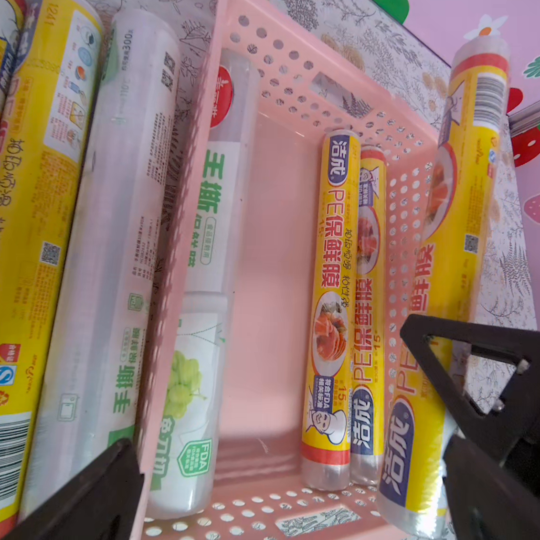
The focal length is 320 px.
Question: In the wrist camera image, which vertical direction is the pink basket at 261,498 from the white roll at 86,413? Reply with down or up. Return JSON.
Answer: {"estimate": "down"}

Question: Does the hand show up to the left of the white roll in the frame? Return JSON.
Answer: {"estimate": false}

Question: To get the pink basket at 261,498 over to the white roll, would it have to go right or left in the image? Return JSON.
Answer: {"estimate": "left"}

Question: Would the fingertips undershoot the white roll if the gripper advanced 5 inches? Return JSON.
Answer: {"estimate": false}

